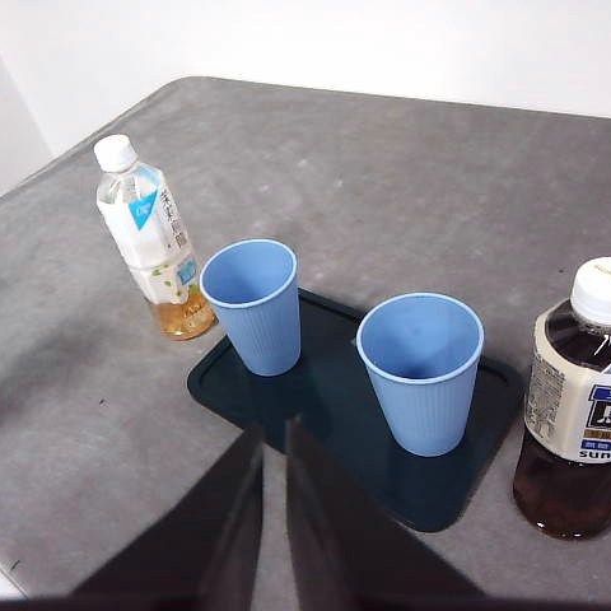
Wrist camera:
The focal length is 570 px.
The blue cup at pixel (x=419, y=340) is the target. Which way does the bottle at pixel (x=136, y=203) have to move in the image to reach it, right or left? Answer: right
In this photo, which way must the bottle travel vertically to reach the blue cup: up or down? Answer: down
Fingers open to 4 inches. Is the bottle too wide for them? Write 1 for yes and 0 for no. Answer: 0
